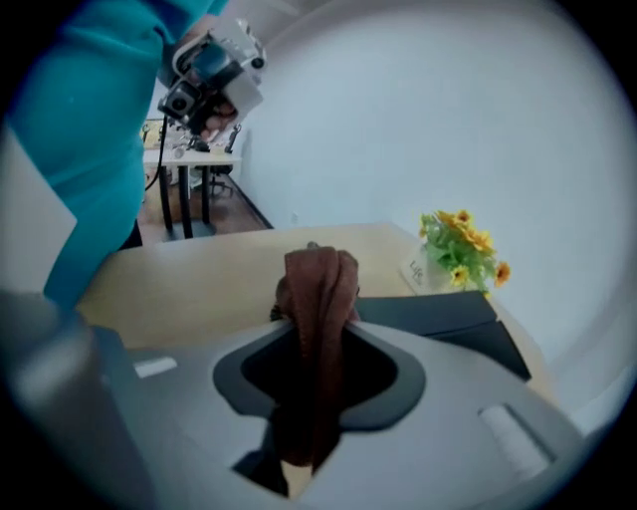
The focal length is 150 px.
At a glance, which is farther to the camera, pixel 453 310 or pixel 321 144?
pixel 321 144

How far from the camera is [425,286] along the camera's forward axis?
0.776 feet

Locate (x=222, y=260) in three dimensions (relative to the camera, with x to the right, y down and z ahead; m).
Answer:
(-0.129, 0.011, 0.181)

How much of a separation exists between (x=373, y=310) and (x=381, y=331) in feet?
0.160

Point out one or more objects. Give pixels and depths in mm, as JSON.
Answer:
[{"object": "cloth", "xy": [316, 290], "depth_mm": 98}]

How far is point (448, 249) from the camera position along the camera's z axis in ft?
0.620

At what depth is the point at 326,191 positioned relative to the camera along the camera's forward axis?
100.1 cm

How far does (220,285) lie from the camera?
151mm

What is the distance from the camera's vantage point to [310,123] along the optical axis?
1002 millimetres

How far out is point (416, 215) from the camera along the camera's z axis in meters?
0.601

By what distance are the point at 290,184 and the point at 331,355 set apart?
57.03 inches

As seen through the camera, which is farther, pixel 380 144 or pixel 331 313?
pixel 380 144

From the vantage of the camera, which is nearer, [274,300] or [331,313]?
[331,313]

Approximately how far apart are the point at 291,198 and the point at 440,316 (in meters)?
1.402

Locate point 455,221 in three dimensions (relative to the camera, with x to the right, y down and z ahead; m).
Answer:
(0.220, -0.049, 0.190)

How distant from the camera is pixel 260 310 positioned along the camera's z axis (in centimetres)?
14.2

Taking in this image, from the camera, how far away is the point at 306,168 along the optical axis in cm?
112.7

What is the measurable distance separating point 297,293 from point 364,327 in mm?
49
